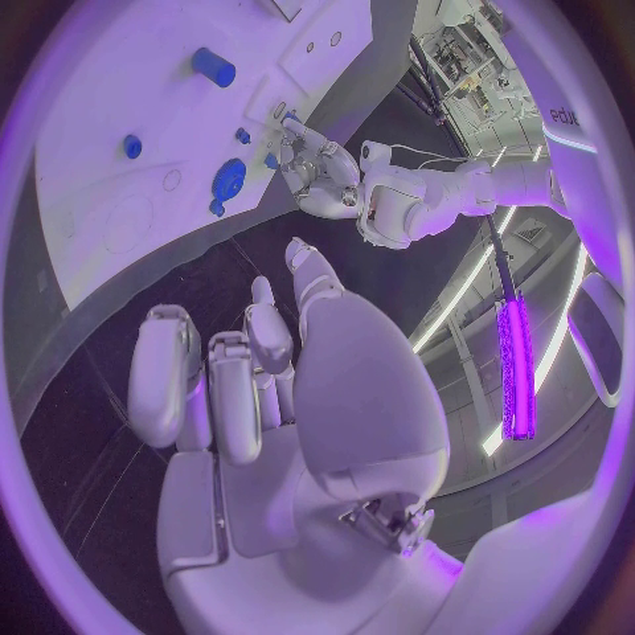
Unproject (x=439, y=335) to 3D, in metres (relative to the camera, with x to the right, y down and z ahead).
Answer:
(2.249, 0.253, 2.656)

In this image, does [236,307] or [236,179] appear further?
[236,307]

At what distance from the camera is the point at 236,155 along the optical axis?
8.08 inches

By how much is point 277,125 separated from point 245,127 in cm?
6.2

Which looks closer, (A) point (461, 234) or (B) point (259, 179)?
(B) point (259, 179)

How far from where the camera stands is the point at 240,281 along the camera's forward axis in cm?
80.4

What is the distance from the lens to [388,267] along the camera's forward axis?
1.048m

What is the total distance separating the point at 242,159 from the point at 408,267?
3.696 feet

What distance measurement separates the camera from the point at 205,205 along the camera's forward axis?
0.750 feet

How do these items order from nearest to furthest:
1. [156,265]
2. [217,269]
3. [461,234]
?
[156,265] → [217,269] → [461,234]

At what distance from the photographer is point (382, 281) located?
107.2 centimetres

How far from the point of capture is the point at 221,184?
20.8 centimetres

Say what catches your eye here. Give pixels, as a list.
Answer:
- glowing tube (516, 365)

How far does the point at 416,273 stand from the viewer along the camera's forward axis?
1.085 meters

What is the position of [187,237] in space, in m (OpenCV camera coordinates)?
(-0.205, -0.105, 0.239)

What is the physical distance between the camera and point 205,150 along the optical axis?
0.501 feet

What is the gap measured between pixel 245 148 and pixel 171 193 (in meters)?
0.123

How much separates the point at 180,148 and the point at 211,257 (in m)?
0.666
